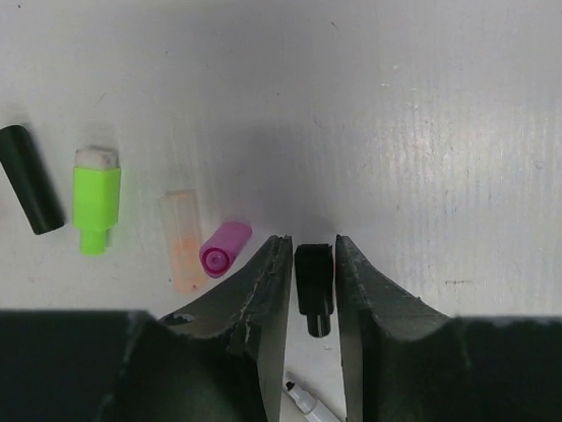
Would the gripper have to move left or right to meet the black cap at <12, 141>?
left

how far is the pink cap at <217, 253> off the gripper centerline, left or right, in centimeters? Use signs: + is right.
-3.1

In this picture, how far from the camera is the black cap at <12, 141>, in centimeters?
14.7

